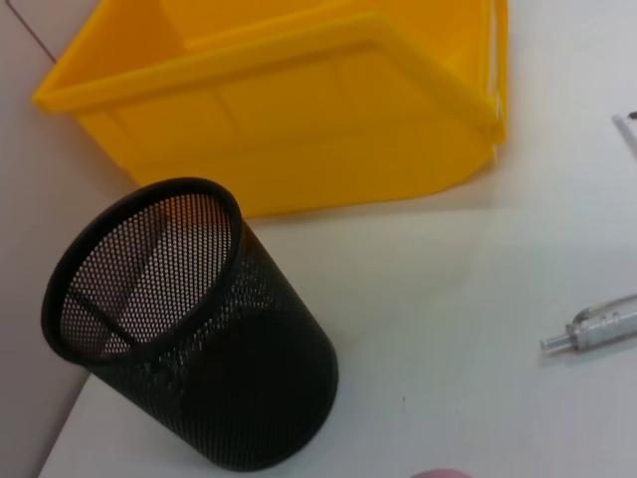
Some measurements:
**Question:** I'm wondering whether the pen holder is less wide than 5.2 cm. True or false?
**Answer:** False

**Question:** Tell which is farther away: the pen holder or the bin.
**Answer:** That's the bin.

**Question:** How far does the bin at x=300, y=109 sit from the pen holder at x=189, y=329?
**Answer:** That's roughly 13.2 cm.

**Question:** What length does the pen holder have?
**Answer:** About 13.0 cm.

